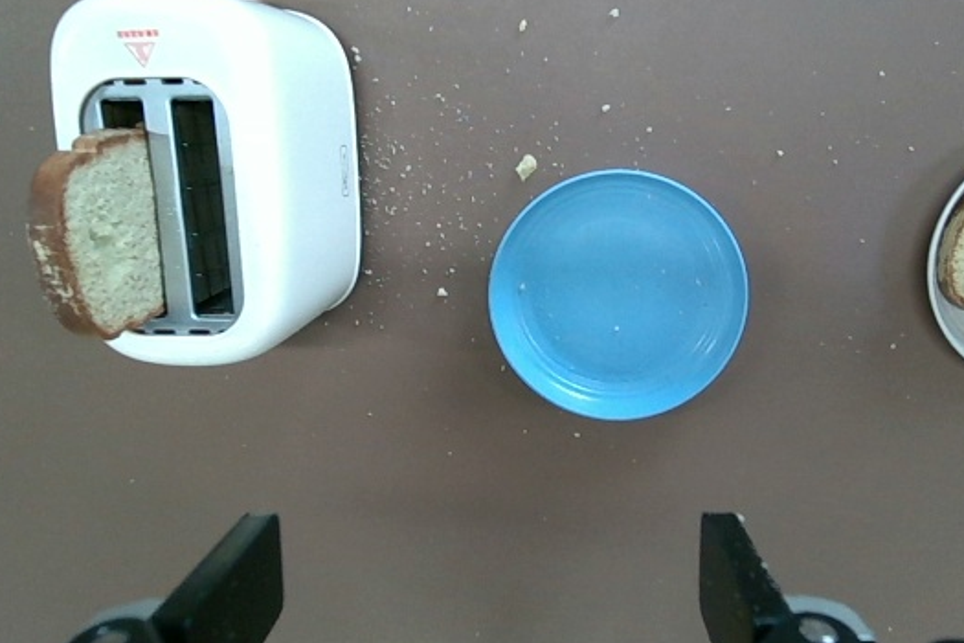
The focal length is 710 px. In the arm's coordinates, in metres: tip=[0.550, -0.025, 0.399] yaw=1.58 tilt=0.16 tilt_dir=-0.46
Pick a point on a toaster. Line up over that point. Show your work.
Toaster: pixel (241, 179)
Spot straight below the gripper: (561, 223)
Offset right in the image ≈ -0.176 m
Offset up in the image ≈ 0.055 m
Image right, in the arm's axes = (cos(yaw), sin(yaw)) = (cos(1.58), sin(1.58)) = (-0.009, 1.000)
Image up, in the arm's axes = (-sin(yaw), cos(yaw)) = (-1.000, -0.009)
Move = offset right × image right + offset up × image up = -0.176 × (-0.009, 1.000) + 0.055 × (-1.000, -0.009) = (-0.053, -0.176) m
Target = tip + move = (0.550, -0.025) + (-0.053, -0.176) = (0.497, -0.201) m
Length of the move = √((-0.053)² + (-0.176)²) = 0.184 m
Lined up before the move (within 0.02 m)? 0.184 ≥ 0.02, so no
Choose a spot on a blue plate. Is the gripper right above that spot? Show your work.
Blue plate: pixel (619, 293)
Spot straight below the gripper: (561, 223)
Offset right in the image ≈ 0.044 m
Offset up in the image ≈ -0.057 m
Image right, in the arm's axes = (cos(yaw), sin(yaw)) = (cos(1.58), sin(1.58)) = (-0.009, 1.000)
Image up, in the arm's axes = (-sin(yaw), cos(yaw)) = (-1.000, -0.009)
Move = offset right × image right + offset up × image up = 0.044 × (-0.009, 1.000) + (-0.057) × (-1.000, -0.009) = (0.057, 0.045) m
Target = tip + move = (0.550, -0.025) + (0.057, 0.045) = (0.607, 0.020) m
Length of the move = √(0.057² + 0.045²) = 0.073 m
Lined up (within 0.02 m)? 0.073 ≥ 0.02, so no
